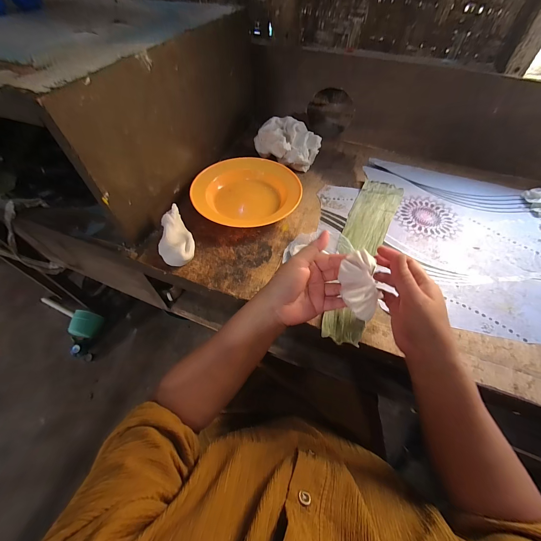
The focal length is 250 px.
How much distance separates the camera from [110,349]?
1.066 m

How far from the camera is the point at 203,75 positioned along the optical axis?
46.4 centimetres

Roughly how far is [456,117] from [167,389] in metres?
0.781

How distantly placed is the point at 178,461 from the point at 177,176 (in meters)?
0.455

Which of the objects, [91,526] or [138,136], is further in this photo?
[138,136]

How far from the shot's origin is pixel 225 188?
511 mm

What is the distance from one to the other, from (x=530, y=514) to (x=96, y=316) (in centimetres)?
133.0

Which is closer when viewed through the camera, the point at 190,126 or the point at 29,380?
the point at 190,126

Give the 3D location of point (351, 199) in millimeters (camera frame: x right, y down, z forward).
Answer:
(175, -152, 530)

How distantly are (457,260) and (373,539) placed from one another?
0.420 m

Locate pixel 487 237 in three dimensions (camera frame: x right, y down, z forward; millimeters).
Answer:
(420, -64, 475)

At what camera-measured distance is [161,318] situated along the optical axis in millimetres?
1112

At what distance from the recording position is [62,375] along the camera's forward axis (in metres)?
1.003

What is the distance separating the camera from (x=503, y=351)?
1.124ft

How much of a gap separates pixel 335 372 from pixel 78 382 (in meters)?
1.033

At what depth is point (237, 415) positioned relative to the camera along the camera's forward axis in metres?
0.524

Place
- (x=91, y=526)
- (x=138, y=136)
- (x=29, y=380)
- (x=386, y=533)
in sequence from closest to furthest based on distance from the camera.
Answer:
(x=91, y=526), (x=386, y=533), (x=138, y=136), (x=29, y=380)

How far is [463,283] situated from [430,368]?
8.87 inches

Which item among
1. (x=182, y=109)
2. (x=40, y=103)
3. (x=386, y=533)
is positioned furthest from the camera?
(x=182, y=109)

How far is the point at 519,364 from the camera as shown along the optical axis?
0.334 m

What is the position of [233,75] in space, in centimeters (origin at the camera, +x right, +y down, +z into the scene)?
(-8.5, -44.1, 55.5)

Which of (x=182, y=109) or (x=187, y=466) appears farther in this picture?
(x=182, y=109)

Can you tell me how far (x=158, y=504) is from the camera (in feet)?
0.611
